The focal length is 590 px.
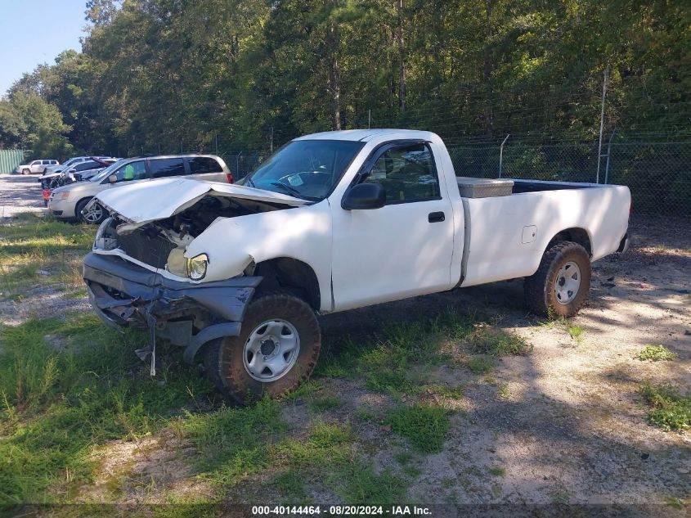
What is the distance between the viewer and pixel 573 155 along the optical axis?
44.8 ft

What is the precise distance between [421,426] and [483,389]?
0.87m

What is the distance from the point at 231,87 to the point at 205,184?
27992 mm

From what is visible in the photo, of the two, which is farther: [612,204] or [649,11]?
[649,11]

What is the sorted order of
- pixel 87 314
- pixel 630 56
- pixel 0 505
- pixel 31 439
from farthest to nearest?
pixel 630 56 > pixel 87 314 > pixel 31 439 > pixel 0 505

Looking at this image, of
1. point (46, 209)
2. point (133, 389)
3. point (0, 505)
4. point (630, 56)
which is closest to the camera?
point (0, 505)

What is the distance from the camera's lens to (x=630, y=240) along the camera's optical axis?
36.0 feet

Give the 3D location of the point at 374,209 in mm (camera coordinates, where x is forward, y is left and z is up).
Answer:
(4785, -232, 405)

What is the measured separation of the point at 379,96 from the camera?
20.5 metres

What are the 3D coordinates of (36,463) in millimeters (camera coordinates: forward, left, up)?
(3682, 1930, -1276)

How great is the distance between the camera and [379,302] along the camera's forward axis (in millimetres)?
5066

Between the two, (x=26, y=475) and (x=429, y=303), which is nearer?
(x=26, y=475)

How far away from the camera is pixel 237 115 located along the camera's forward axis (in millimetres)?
28547

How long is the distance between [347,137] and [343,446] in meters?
2.86

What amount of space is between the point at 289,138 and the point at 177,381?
20143 mm

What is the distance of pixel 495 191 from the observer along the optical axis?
578cm

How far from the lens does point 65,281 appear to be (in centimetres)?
851

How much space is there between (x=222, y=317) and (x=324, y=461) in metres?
1.22

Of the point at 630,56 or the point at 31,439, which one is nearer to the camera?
the point at 31,439

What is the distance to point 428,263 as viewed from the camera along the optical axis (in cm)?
528

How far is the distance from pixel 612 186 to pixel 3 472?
6.38 meters

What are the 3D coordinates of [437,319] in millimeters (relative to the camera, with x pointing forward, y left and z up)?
(6168, -958, -633)

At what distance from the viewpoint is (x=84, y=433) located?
4078 millimetres
